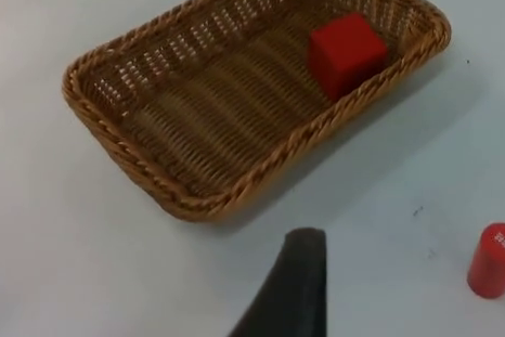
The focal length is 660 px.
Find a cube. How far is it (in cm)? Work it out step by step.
Location: (347, 54)
Endpoints: (311, 76), (376, 31)
Apparent size = √((376 - 311)² + (76 - 31)²) = 79 px
Physical size ≈ 7.1 cm
Depth = focal length × physical size / apparent size = 660 × 7.1 / 79 = 59.3 cm
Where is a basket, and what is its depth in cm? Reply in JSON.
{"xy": [243, 191], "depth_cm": 46.6}
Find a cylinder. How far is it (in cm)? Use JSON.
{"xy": [496, 259], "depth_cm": 42.8}
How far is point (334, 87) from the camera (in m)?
0.554
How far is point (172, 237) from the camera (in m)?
0.506
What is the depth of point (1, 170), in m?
0.547
